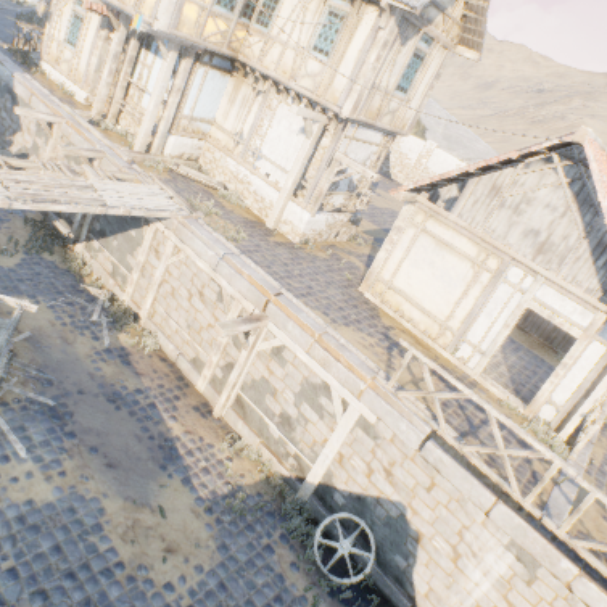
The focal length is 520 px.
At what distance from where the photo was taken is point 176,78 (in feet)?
49.0

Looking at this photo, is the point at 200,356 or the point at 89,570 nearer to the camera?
the point at 89,570

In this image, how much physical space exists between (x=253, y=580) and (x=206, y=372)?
4.74 meters

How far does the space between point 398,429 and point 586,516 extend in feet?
12.0

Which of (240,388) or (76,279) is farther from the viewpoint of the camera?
(76,279)

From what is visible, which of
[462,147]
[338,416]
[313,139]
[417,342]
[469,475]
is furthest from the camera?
[462,147]

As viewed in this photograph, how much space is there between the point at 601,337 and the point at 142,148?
1333cm

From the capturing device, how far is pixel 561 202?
11149 millimetres

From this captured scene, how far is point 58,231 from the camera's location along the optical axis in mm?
16222

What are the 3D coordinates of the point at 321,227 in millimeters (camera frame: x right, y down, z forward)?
(539, -2443, 15969)

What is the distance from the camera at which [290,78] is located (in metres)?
14.2

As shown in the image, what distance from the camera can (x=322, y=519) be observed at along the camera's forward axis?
37.8 ft

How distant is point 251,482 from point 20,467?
15.1 ft

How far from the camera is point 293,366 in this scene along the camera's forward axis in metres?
11.6

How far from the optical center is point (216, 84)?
16.1m

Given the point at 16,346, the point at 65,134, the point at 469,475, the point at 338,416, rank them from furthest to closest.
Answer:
the point at 65,134, the point at 16,346, the point at 338,416, the point at 469,475

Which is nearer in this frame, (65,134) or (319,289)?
(319,289)

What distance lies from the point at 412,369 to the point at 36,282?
10180 mm

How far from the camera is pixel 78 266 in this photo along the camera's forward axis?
590 inches

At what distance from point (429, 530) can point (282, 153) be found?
10662 millimetres

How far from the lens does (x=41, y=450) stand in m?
10.0

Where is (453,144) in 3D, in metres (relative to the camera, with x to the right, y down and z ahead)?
(10.39, -11.22, 35.02)

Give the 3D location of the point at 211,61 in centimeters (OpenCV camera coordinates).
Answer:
(-291, -767, 1533)
